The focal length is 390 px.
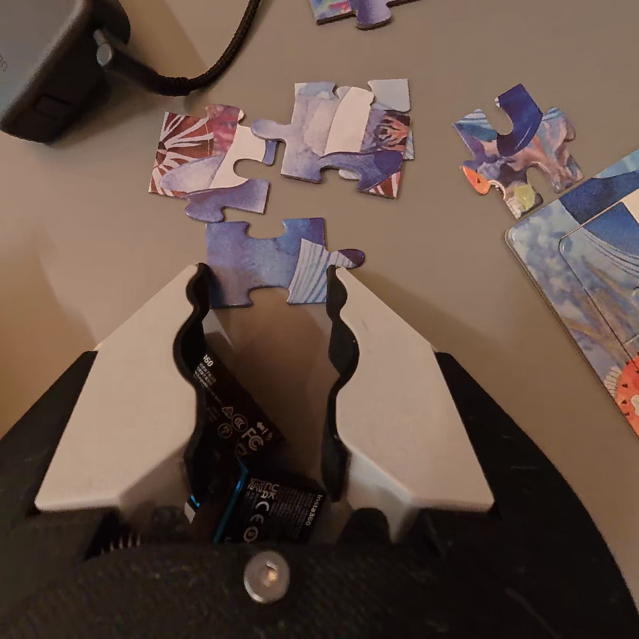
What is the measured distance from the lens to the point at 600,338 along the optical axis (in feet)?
0.55

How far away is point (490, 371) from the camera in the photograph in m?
0.16

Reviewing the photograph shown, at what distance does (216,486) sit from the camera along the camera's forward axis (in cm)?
12.6

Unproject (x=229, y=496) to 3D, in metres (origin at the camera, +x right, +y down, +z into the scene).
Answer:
(-0.030, 0.057, 0.122)

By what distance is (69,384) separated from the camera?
78 mm

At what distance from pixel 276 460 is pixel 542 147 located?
165 millimetres

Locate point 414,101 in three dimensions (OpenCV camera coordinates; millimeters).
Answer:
(37, -90, 165)

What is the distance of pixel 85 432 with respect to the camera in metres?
0.07

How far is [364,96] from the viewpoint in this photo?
0.521ft

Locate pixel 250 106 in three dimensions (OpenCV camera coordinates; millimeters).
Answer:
(-30, -87, 154)

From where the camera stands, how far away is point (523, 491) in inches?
2.75

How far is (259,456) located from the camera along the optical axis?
138 mm

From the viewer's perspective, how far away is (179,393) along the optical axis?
79mm
